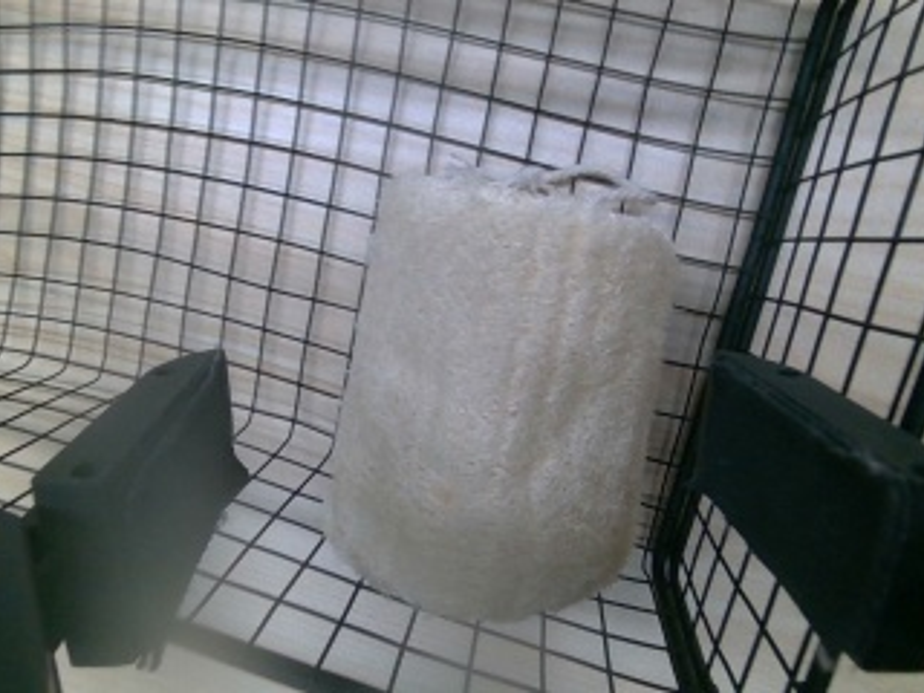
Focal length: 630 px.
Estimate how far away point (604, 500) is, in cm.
11.2
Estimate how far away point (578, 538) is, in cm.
11.0
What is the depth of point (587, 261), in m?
0.103
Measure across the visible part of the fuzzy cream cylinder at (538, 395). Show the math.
Actual size ≈ 5.7 cm
Opposite edges: (350, 362), (652, 415)
Apparent size = √((652 − 350)² + (415 − 362)²) = 307 px
